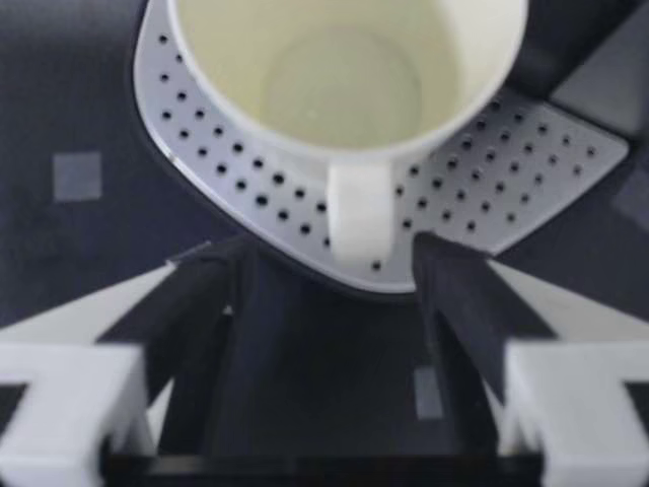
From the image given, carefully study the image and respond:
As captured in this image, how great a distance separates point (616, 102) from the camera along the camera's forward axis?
8.06 inches

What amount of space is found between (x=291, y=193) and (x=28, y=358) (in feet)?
0.530

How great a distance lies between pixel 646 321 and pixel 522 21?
6.35 inches

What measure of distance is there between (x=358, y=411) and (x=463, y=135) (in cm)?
11.2

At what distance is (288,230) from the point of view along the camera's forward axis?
224 mm

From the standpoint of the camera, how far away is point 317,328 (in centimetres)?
25.4

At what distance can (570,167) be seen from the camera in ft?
0.734

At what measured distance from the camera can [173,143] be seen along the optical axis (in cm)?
22.6

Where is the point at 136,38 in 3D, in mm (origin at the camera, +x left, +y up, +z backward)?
(66, 77, -230)

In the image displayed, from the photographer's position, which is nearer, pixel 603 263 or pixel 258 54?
pixel 258 54

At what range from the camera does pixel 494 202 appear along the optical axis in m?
0.223

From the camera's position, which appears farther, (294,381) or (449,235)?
(294,381)

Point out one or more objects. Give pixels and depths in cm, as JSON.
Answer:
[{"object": "perforated cup tray", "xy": [198, 168], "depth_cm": 22.6}]

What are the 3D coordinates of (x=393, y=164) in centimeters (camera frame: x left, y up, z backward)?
(-1.6, 2.0, -14.7)

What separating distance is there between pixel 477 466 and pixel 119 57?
0.245 m

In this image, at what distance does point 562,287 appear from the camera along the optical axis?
254 millimetres

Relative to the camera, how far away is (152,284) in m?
0.091
